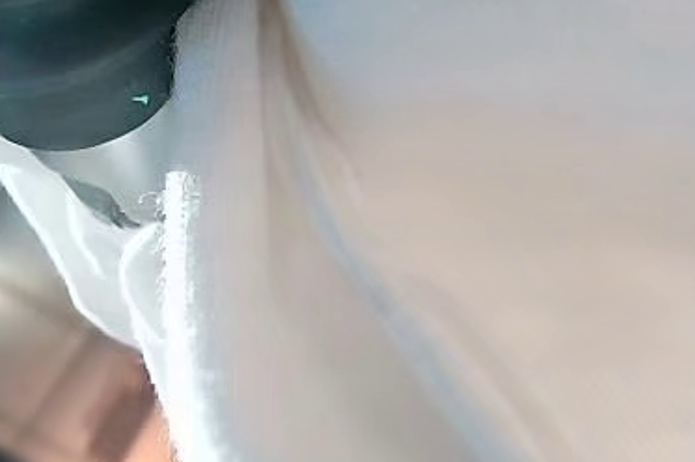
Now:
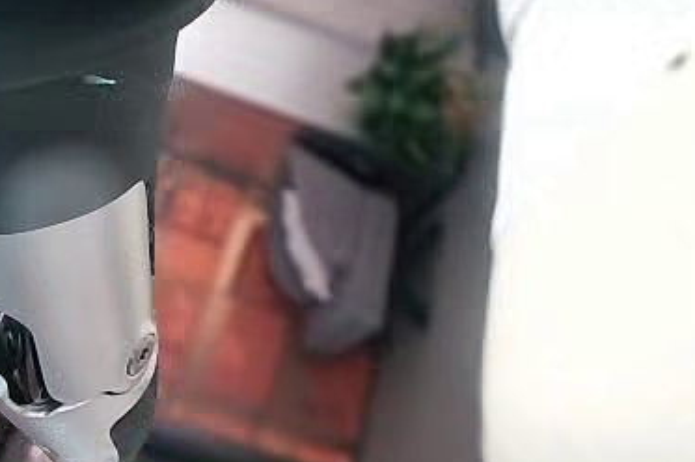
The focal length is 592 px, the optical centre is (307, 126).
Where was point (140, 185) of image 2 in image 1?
on the gripper
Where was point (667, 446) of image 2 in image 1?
out of view
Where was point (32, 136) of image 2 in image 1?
on the gripper
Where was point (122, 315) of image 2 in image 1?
on the gripper
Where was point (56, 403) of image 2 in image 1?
on the gripper
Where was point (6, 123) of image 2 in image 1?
on the gripper
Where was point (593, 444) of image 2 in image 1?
out of view
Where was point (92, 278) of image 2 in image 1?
on the gripper
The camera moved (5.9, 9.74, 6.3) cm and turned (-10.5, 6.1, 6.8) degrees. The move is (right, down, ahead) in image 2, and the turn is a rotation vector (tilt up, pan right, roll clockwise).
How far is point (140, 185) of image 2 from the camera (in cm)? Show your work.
In image 1: it moves with the camera, so can't triangulate
Estimated depth ~ 7.4 cm
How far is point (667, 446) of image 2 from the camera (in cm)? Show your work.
In image 1: out of view, so can't triangulate
Estimated depth ~ 50.8 cm
